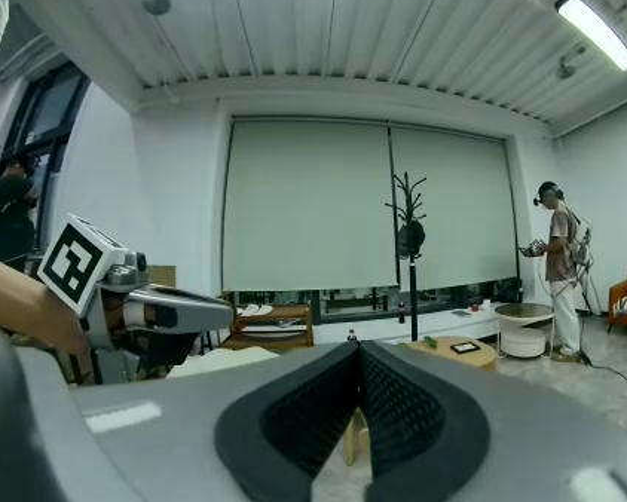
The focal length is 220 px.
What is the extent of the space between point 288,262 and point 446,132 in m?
2.352

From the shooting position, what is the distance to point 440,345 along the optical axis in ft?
4.022

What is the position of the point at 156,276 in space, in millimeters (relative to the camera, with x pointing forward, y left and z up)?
(1971, 1464, -260)

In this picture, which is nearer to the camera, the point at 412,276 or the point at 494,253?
the point at 412,276

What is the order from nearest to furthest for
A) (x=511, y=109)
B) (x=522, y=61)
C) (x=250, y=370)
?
(x=250, y=370)
(x=522, y=61)
(x=511, y=109)

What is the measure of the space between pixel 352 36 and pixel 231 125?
1.510 meters

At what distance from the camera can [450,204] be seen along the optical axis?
212.8 cm

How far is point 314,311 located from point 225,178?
1.574 m

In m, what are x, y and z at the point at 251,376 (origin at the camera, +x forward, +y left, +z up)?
(0.078, 0.024, -0.045)

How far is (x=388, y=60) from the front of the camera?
1587 millimetres

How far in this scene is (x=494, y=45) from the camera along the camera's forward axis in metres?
1.062

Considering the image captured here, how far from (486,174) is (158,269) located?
3.730 metres

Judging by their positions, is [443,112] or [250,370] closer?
[250,370]

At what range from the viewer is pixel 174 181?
78.55 inches

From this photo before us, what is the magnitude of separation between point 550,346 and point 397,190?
2144 mm

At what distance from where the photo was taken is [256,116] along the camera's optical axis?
2.191 meters

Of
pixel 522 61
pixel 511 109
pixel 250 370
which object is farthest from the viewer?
pixel 511 109

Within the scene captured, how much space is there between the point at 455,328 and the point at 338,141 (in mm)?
2274

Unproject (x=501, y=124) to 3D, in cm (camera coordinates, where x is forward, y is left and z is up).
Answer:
(187.3, -226.0, 156.5)

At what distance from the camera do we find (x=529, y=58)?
101.8cm

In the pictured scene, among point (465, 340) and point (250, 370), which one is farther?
point (465, 340)

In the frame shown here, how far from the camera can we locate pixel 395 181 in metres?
2.155

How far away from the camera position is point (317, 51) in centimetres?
159.1
